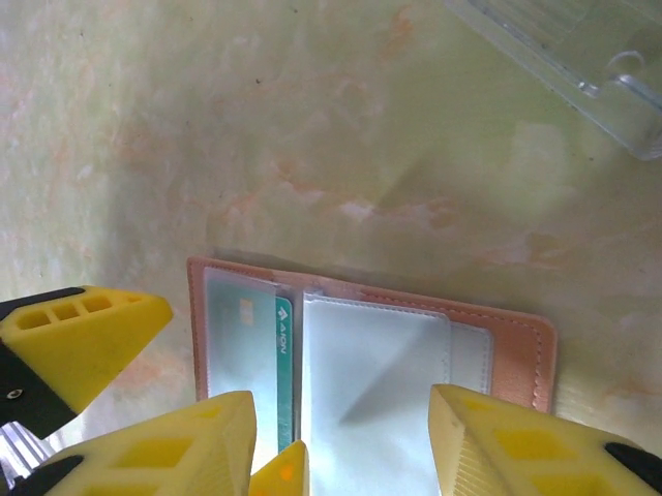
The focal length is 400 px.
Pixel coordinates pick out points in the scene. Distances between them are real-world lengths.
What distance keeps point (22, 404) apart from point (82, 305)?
4.4 centimetres

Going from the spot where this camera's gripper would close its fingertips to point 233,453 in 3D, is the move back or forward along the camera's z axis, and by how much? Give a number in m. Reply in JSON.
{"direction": "back", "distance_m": 0.017}

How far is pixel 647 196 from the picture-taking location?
90mm

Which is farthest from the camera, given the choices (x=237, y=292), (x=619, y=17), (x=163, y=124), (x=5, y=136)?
(x=5, y=136)

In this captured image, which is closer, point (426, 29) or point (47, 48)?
point (426, 29)

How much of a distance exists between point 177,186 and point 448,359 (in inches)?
6.30

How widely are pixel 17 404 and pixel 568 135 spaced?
214mm

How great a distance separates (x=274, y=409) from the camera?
16.5cm

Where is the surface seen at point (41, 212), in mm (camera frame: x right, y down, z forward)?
(-255, -32, 348)

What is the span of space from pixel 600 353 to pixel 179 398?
21.2 centimetres

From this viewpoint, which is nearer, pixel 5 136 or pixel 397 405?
pixel 397 405

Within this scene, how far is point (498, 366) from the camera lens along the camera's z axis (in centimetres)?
11.4

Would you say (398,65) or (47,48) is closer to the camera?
(398,65)

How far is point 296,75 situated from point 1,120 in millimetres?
402

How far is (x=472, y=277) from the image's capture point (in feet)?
0.385

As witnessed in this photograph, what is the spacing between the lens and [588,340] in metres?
0.100

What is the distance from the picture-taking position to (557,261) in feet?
0.338

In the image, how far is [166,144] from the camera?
0.213 m

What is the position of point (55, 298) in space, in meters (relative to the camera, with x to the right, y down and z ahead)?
(-0.121, 0.022, 0.174)

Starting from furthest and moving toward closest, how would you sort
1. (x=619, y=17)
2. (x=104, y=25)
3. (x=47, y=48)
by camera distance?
(x=47, y=48) → (x=104, y=25) → (x=619, y=17)

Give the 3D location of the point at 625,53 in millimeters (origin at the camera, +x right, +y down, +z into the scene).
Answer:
(66, -44, 90)

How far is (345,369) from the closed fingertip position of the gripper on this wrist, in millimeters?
53

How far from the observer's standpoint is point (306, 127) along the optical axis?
0.151 m

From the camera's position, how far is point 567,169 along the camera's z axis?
10.0 centimetres

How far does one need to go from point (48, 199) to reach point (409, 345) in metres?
0.341

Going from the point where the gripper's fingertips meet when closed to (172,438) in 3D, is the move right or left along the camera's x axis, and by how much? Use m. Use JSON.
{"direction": "left", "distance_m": 0.031}

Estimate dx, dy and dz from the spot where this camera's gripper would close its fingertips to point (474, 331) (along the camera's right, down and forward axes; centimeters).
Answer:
(3.9, -1.2, 2.4)
